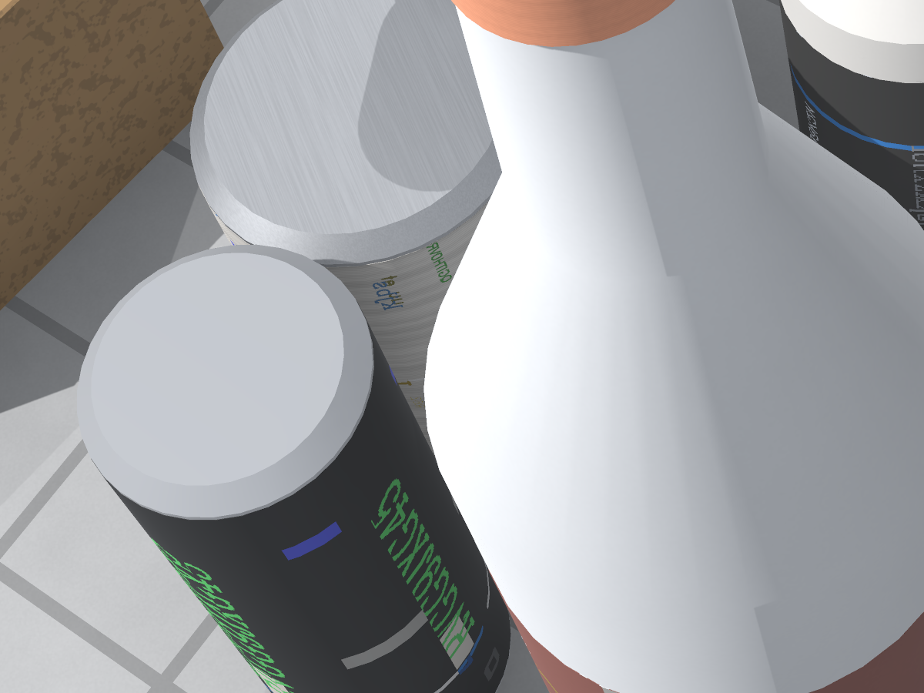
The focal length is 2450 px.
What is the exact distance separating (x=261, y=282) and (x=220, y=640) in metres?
0.142

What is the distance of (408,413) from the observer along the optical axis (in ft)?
1.459

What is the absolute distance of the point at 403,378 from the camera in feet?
1.579

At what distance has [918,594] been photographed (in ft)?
1.144

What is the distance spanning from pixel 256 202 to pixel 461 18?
0.624ft

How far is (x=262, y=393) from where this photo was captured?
41.5 cm

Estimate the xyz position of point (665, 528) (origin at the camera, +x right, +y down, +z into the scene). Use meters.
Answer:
(0.026, 0.023, 0.315)

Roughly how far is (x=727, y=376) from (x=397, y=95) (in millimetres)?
167

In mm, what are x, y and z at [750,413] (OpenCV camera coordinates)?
(36, 8, 304)

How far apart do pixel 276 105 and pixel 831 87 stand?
11.7 centimetres

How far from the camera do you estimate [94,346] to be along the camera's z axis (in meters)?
0.429

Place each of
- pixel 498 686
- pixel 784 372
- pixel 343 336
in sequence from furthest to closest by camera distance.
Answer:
pixel 498 686 > pixel 343 336 > pixel 784 372

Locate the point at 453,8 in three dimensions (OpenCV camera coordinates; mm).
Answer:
(-2, -64, 460)

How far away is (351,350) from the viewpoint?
1.366ft

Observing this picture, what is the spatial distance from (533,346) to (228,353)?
0.125 meters

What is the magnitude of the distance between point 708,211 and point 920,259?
5.8 cm

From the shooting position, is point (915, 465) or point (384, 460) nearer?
point (915, 465)

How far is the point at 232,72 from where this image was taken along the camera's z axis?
46.4cm

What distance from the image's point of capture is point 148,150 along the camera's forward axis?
23.90 inches

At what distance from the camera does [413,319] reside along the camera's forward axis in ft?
1.514

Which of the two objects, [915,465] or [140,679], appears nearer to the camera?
[915,465]

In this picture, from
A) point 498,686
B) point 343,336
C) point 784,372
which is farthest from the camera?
point 498,686
